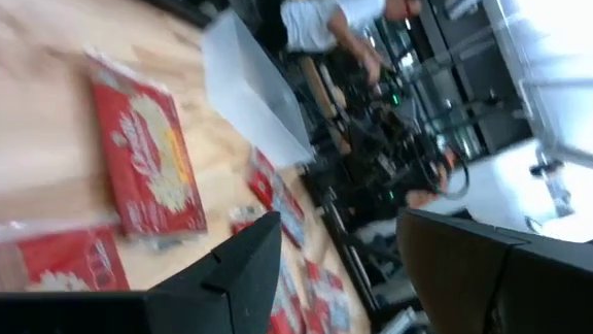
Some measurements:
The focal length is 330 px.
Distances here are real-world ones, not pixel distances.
The distance from the spot at (241,242) to the spot at (350,166) is 655 mm.
Of the spot at (337,213) and the spot at (350,166), the lower depth value goes to the spot at (350,166).
From the lens, the spot at (405,211) is about 99 mm away.
Relative to the camera, the spot at (188,99) sits at a depth of 463 mm.
Between the spot at (241,242) and the spot at (481,35), the one that comes first in depth is the spot at (241,242).
The 3D distance between the spot at (405,211) and the spot at (188,99) comes to 420 mm.
The depth of the spot at (439,262) is 74 mm.
The distance separating the spot at (481,35) and the spot at (337,213) is roughly 3138 mm.
